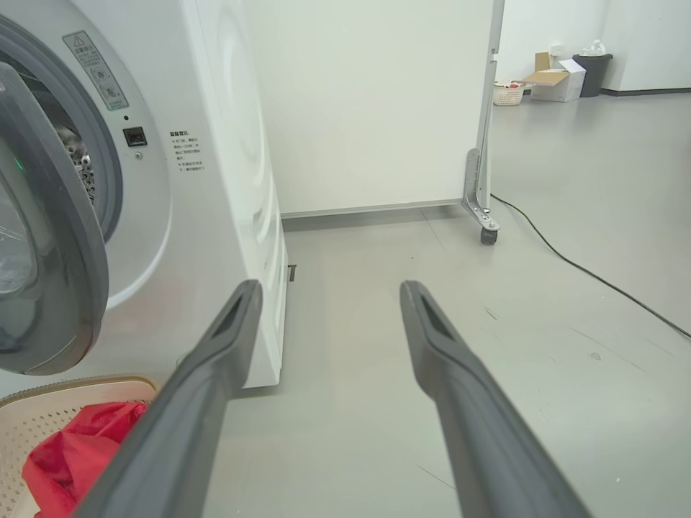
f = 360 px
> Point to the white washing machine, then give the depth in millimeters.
217,144, 399 millimeters
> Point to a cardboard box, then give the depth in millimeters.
552,80, 2746 millimeters
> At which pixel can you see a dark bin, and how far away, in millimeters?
592,71, 2728 millimeters
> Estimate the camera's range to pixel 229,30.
542 millimeters.
